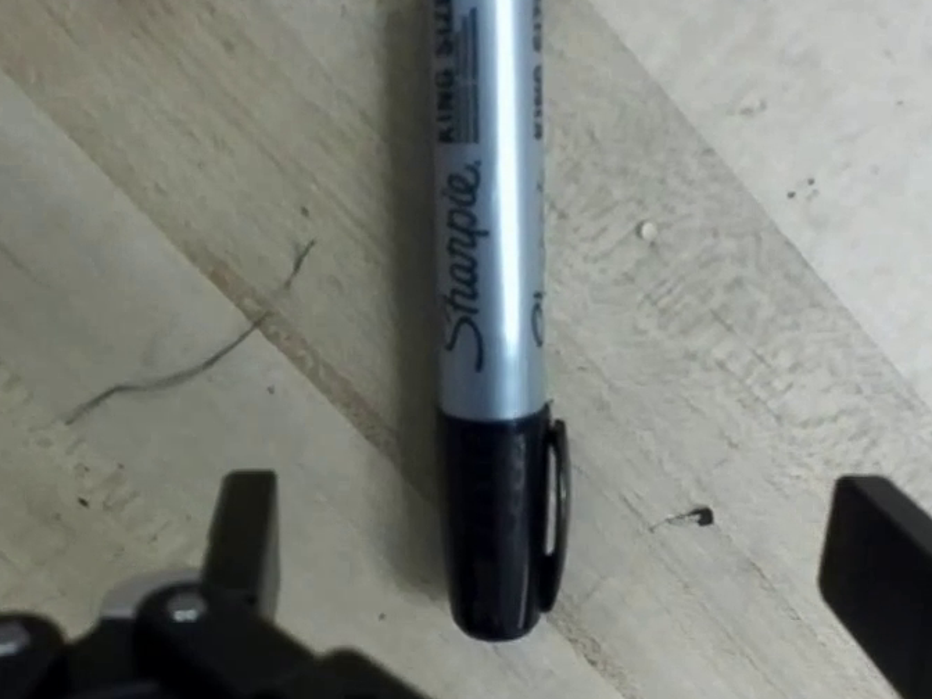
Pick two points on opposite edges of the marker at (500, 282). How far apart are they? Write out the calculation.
True span ≈ 2.0 cm
Opposite edges: (437, 286), (540, 281)
Apparent span = √((540 - 437)² + (286 - 281)²) = 103 px
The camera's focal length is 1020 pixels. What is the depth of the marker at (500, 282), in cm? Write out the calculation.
Depth = focal length · true span / apparent span = 1020 · 2.0 / 103 = 19.8 cm
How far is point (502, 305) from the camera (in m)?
0.192
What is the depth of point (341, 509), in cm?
22.8
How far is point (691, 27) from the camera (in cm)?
19.8
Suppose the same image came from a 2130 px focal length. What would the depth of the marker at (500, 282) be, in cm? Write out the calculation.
Depth = focal length · true span / apparent span = 2130 · 2.0 / 103 = 41.4 cm
